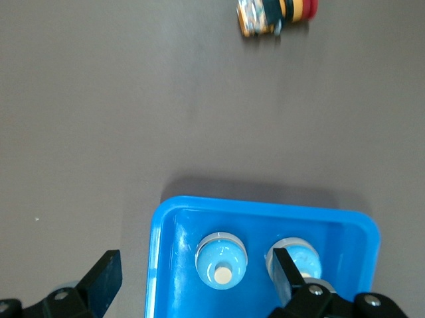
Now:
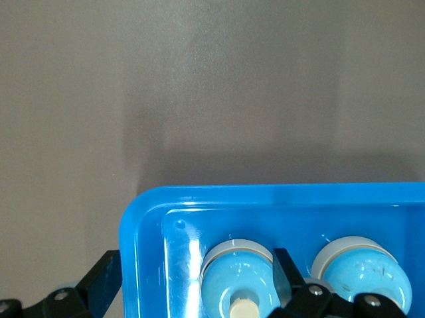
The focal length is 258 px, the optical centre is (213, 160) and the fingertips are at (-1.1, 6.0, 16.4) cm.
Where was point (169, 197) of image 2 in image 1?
[185, 202]
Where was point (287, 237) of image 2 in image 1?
[254, 233]
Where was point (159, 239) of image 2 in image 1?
[173, 228]
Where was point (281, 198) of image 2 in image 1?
[253, 210]
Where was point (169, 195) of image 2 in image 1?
[185, 201]
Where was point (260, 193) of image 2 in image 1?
[241, 206]
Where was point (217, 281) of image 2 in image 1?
[208, 256]
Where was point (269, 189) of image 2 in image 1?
[246, 204]
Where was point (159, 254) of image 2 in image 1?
[171, 237]
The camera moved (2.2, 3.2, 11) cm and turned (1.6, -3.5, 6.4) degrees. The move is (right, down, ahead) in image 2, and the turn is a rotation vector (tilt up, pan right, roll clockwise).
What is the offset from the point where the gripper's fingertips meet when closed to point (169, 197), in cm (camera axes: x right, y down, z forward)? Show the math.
Same point in image 1: (185, 202)
Lens distortion: small
Without the rotation = (185, 202) rotated by (-1.6, 3.5, -6.4) degrees = (206, 211)
Disparity in x = 206 - 169 = 37 px
Pixels from centre = 206 - 213 = -7 px
Depth = (focal length * move right - pixels from centre * move ahead) / disparity = (258 * 2.2 - (-7) * 11) / 37 = (567.6 - (-77)) / 37 = 644.6 / 37 = 17.4 cm
Right of the camera = (x - centre x) * depth / focal length = (169 - 213) * 17.4 / 258 = -3.0 cm
Down from the camera = (y - centre y) * depth / focal length = (197 - 160) * 17.4 / 258 = 2.5 cm
Offset = (right, down, depth) - fingertips = (-3.0, 2.5, 17.4) - (-1.1, 6.0, 16.4) = (-1.9, -3.5, 1.0) cm
Between the fingers? no
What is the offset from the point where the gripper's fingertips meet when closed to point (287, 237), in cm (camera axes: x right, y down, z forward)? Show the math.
Same point in image 1: (254, 233)
Lens distortion: small
Without the rotation = (254, 233) rotated by (-1.6, 3.5, -6.4) degrees = (279, 236)
Disparity in x = 279 - 287 = -8 px, too small to triangulate
Depth ≈ 20.4 cm
Right of the camera = (x - centre x) * depth / focal length = (287 - 213) * 20.4 / 258 = 5.9 cm
Down from the camera = (y - centre y) * depth / focal length = (237 - 160) * 20.4 / 258 = 6.1 cm
Offset = (right, down, depth) - fingertips = (5.9, 6.1, 20.4) - (-1.1, 6.0, 16.4) = (7.0, 0.1, 4.0) cm
Between the fingers? no
